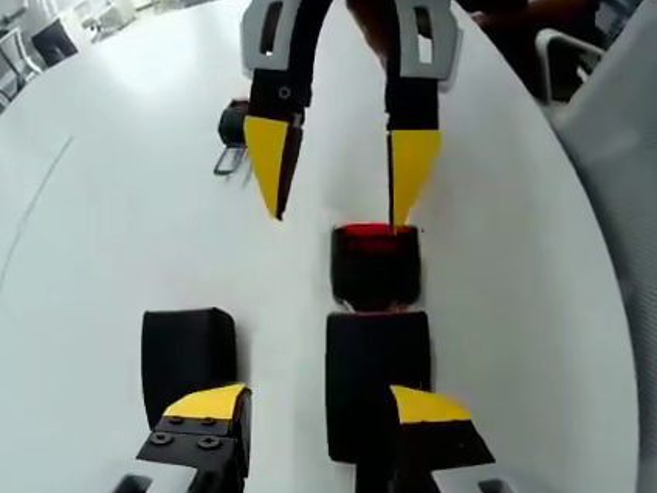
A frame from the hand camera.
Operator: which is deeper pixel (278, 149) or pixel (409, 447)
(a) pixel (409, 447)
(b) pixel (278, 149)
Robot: (b) pixel (278, 149)
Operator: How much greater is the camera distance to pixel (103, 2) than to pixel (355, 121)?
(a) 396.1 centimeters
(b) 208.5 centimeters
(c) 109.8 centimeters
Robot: (b) 208.5 centimeters
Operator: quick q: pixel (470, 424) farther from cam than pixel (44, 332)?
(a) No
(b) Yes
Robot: (a) No
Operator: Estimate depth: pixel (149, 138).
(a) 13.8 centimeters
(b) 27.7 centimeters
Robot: (b) 27.7 centimeters
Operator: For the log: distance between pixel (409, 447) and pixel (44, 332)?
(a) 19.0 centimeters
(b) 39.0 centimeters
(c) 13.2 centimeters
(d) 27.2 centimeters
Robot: (d) 27.2 centimeters
